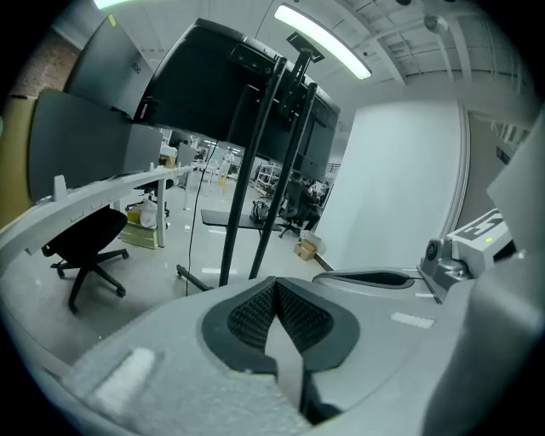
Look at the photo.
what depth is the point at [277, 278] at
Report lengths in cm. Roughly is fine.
10 cm.

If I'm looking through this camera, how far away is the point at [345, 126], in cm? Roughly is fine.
238 cm.

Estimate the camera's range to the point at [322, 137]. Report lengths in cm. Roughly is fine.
78 cm.

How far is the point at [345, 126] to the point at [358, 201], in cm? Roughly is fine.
225 cm.

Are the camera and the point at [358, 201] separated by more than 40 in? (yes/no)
Yes.

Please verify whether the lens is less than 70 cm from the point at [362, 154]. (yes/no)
No.

